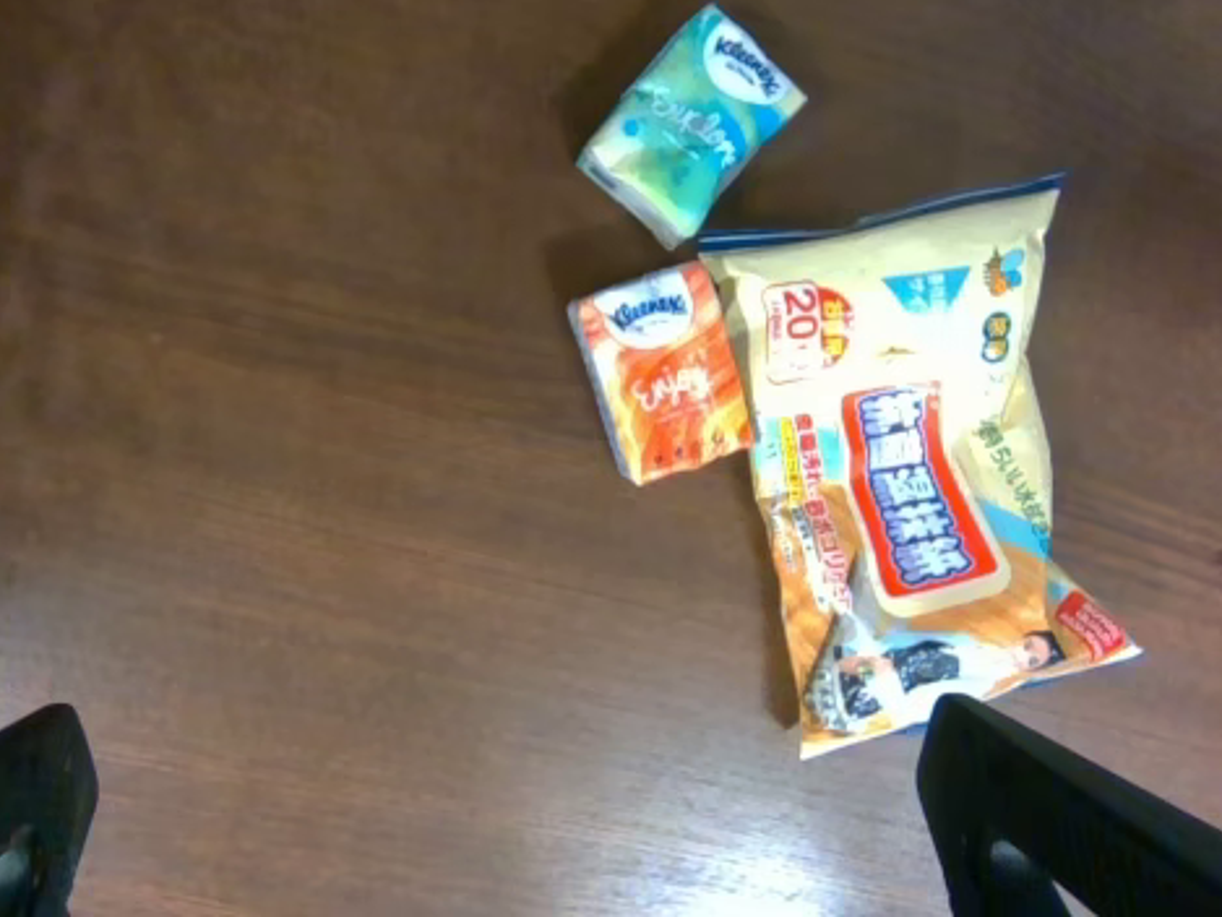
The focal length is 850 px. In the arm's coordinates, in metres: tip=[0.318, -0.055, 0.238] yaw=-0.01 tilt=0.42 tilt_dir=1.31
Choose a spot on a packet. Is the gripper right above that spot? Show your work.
Packet: pixel (879, 308)
Going straight down, the gripper lands at: (441, 500)
Error right in the image ≈ 0.166 m
Error up in the image ≈ 0.078 m
Image right, in the arm's axes = (cos(yaw), sin(yaw)) = (cos(-0.01), sin(-0.01)) = (1.000, -0.010)
Image up, in the arm's axes = (-sin(yaw), cos(yaw)) = (0.010, 1.000)
Move = error right · image right + error up · image up = 0.166 · (1.000, -0.010) + 0.078 · (0.010, 1.000) = (0.167, 0.076) m
Target = tip + move = (0.318, -0.055) + (0.167, 0.076) = (0.485, 0.021) m
Distance to move = √(0.167² + 0.076²) = 0.183 m
Lined up (within 0.02 m)? 0.183 ≥ 0.02, so no
